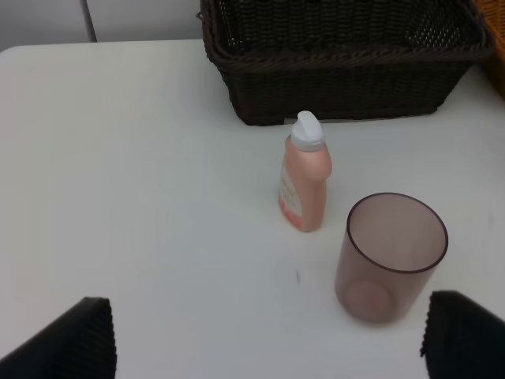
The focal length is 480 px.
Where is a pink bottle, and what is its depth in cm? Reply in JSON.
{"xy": [304, 181], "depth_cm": 41.5}
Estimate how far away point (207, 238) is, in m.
0.46
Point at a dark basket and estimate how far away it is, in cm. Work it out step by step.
Location: (340, 87)
Opposite edges: (213, 63), (475, 63)
Span in the image = 475 - 213 = 262 px
Physical span: about 26.1 cm
Distance = focal length * physical span / span in the image = 480 * 26.1 / 262 = 47.8 cm
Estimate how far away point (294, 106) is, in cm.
53.5
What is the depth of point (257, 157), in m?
0.53
